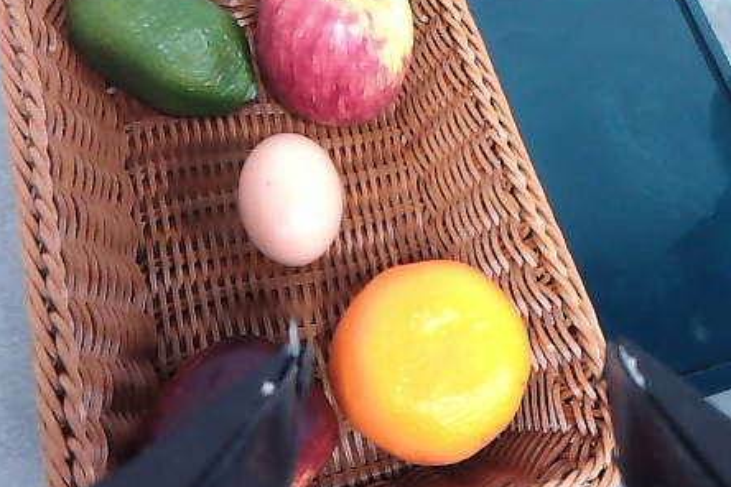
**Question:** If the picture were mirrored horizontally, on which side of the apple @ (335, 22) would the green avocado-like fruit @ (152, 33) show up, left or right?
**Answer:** right

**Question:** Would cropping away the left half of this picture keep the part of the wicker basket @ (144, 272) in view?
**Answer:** no

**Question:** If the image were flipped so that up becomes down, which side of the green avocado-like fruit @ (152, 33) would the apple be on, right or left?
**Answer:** right

